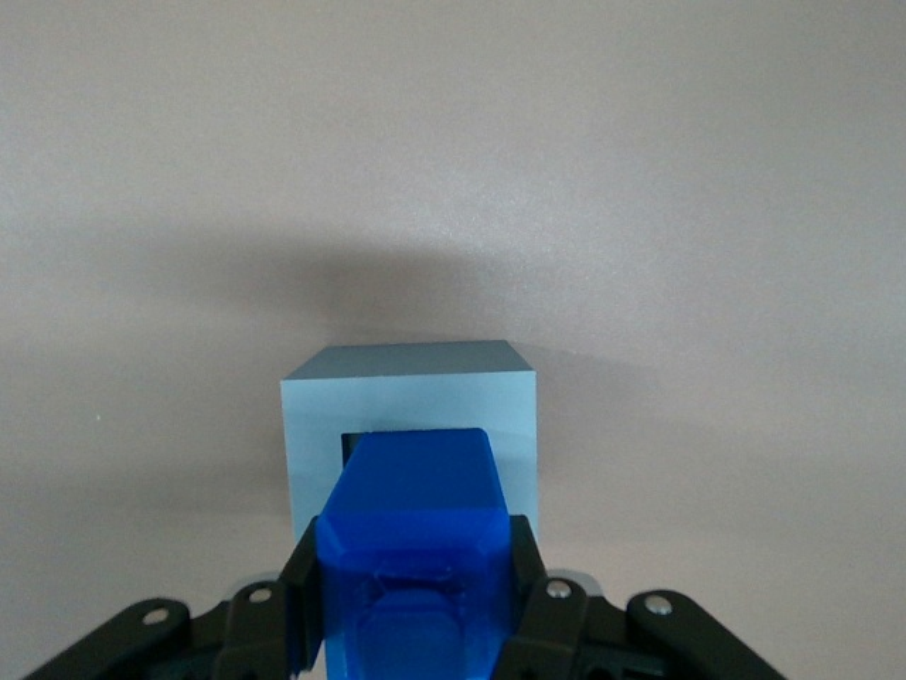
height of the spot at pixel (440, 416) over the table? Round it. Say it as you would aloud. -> eight centimetres
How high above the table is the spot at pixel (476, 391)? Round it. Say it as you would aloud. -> eight centimetres
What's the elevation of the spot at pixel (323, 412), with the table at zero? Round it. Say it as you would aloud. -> eight centimetres
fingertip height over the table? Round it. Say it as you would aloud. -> twelve centimetres
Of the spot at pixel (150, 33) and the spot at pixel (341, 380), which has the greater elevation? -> the spot at pixel (341, 380)
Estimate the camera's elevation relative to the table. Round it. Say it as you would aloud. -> twenty-seven centimetres
